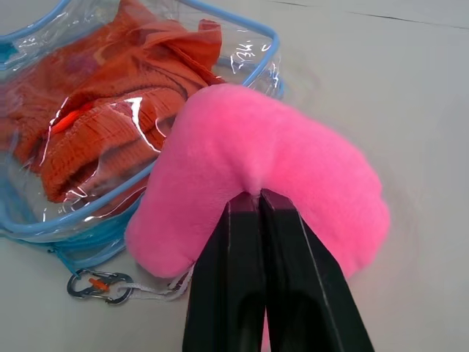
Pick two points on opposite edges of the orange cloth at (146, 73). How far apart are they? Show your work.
True size ≈ 14.4 cm
Edges: (24, 163), (215, 23)
Size in the image = √((215 − 24)² + (163 − 23)²) = 237 px
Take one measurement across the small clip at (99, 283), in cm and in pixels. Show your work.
True size ≈ 1.2 cm
Edges: (98, 298), (101, 272)
Size in the image = √((101 − 98)² + (298 − 272)²) = 26 px
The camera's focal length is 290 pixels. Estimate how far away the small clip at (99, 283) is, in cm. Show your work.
Distance = focal length × true size / size in the image = 290 × 1.2 / 26 = 13.4 cm
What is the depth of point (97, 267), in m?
0.143
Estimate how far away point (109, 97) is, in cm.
15.9
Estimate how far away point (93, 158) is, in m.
0.141
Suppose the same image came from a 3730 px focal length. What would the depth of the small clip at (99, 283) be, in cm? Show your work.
Distance = focal length × true size / size in the image = 3730 × 1.2 / 26 = 172.2 cm
